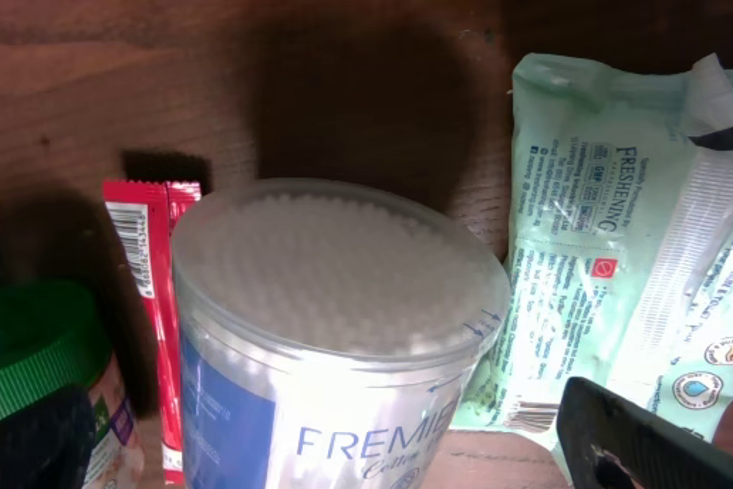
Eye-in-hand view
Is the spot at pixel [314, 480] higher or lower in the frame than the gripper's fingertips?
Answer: lower
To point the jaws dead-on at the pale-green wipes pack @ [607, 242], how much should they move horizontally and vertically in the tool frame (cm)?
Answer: 7.0 centimetres to the right, 2.8 centimetres up
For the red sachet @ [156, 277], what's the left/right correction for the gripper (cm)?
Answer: 5.5 centimetres to the left
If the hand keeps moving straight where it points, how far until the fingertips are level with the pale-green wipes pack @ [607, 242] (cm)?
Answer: 3.0 centimetres
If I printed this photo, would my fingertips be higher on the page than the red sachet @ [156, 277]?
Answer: no
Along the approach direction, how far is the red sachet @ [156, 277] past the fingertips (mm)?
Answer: 67 millimetres
